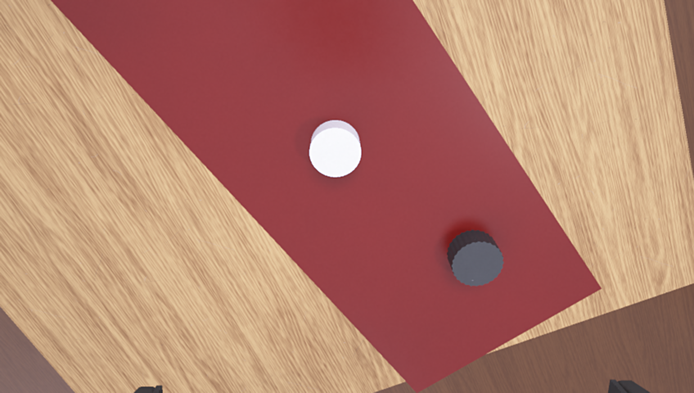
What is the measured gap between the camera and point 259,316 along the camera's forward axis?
1.574ft

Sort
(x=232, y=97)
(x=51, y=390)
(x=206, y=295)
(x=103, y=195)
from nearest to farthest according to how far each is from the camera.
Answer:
(x=232, y=97) < (x=103, y=195) < (x=206, y=295) < (x=51, y=390)

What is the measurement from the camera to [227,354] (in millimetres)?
497

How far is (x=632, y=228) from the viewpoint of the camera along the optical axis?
17.68 inches

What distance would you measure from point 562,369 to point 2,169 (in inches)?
52.42

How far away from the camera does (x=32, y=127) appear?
40.2 centimetres

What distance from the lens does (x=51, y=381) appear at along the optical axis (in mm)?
1313

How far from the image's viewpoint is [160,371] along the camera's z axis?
19.84 inches

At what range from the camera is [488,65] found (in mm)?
390

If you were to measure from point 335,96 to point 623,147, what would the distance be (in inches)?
9.46

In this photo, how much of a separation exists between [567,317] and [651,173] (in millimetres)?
153

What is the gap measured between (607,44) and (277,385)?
1.397 feet

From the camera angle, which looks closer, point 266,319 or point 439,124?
point 439,124

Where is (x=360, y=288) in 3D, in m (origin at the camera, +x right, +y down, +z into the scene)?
(0.012, 0.085, 0.469)

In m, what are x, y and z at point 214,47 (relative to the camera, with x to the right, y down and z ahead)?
(-0.099, -0.111, 0.380)

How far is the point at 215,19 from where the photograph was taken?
0.372 metres

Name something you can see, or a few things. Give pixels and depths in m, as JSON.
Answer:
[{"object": "cap", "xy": [335, 148], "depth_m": 0.390}]

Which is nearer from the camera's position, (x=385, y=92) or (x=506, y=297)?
(x=385, y=92)
